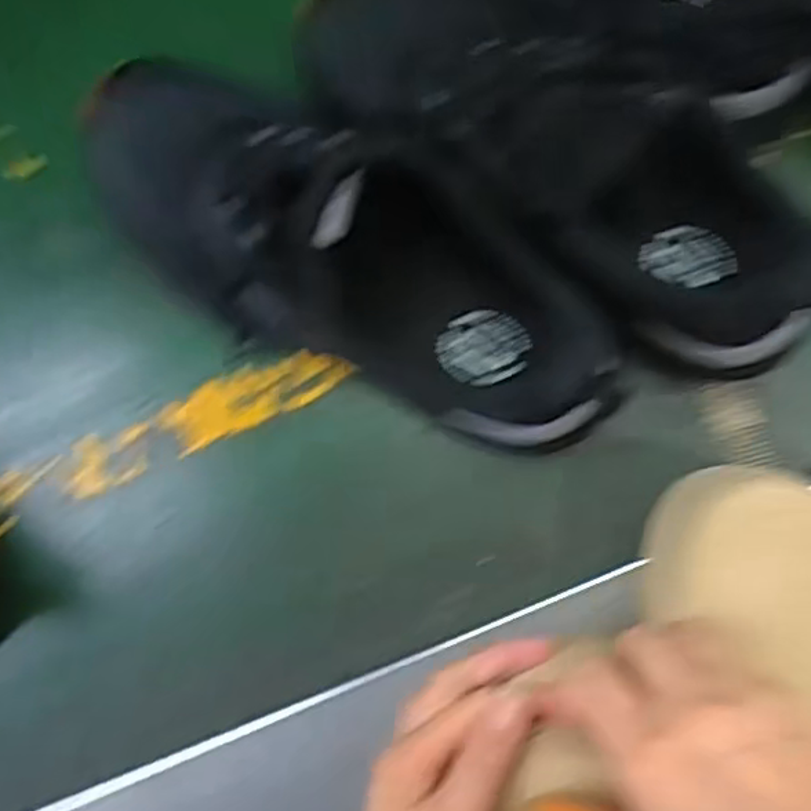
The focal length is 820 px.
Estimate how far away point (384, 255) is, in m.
0.350
